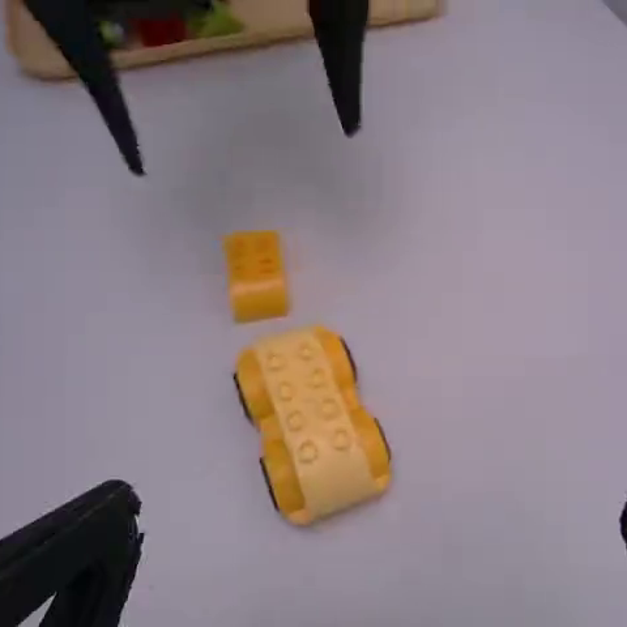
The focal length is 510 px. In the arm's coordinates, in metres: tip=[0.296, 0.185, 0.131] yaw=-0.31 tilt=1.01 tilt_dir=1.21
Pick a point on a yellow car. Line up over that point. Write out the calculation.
Yellow car: pixel (324, 463)
Spot straight below the gripper: (356, 584)
Error right in the picture ≈ -0.017 m
Error up in the picture ≈ 0.046 m
Picture right, in the arm's axes = (cos(yaw), sin(yaw)) = (cos(-0.31), sin(-0.31)) = (0.952, -0.305)
Picture up, in the arm's axes = (-sin(yaw), cos(yaw)) = (0.305, 0.952)
Move = error right × picture right + error up × picture up = -0.017 × (0.952, -0.305) + 0.046 × (0.305, 0.952) = (-0.002, 0.049) m
New position = tip + move = (0.296, 0.185) + (-0.002, 0.049) = (0.294, 0.234) m
Distance to move = √((-0.002)² + 0.049²) = 0.049 m
Lined up already (within 0.02 m)? 0.049 ≥ 0.02, so no
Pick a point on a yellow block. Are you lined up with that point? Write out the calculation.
Yellow block: pixel (257, 294)
Spot straight below the gripper: (356, 584)
Error right in the picture ≈ -0.061 m
Error up in the picture ≈ 0.147 m
Picture right, in the arm's axes = (cos(yaw), sin(yaw)) = (cos(-0.31), sin(-0.31)) = (0.952, -0.305)
Picture up, in the arm's axes = (-sin(yaw), cos(yaw)) = (0.305, 0.952)
Move = error right × picture right + error up × picture up = -0.061 × (0.952, -0.305) + 0.147 × (0.305, 0.952) = (-0.013, 0.159) m
New position = tip + move = (0.296, 0.185) + (-0.013, 0.159) = (0.283, 0.344) m
Distance to move = √((-0.013)² + 0.159²) = 0.160 m
Lined up (within 0.02 m)? 0.160 ≥ 0.02, so no
